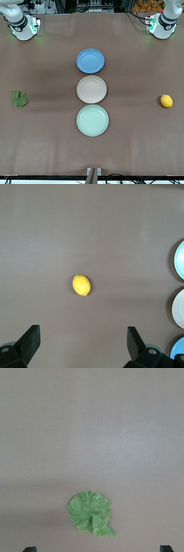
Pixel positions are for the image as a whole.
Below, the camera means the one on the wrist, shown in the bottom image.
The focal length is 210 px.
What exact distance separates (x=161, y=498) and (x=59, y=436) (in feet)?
1.042

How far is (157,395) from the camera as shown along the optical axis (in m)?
0.551

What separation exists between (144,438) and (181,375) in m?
0.197

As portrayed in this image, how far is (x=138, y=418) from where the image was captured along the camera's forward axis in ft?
1.805

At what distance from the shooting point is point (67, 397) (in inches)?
21.62

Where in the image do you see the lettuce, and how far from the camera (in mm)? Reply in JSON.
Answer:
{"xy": [90, 512], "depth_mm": 540}

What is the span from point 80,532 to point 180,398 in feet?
1.476

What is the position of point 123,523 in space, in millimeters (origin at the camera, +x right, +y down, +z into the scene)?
(86, 171, 550)

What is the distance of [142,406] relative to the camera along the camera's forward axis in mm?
550

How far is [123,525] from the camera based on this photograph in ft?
1.806

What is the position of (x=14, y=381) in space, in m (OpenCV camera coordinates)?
(-0.189, -0.194, 0.548)

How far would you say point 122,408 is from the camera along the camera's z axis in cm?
55.0

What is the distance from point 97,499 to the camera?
1.781 ft

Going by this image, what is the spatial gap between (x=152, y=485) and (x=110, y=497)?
0.118 m

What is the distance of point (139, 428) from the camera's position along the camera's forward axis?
0.550m
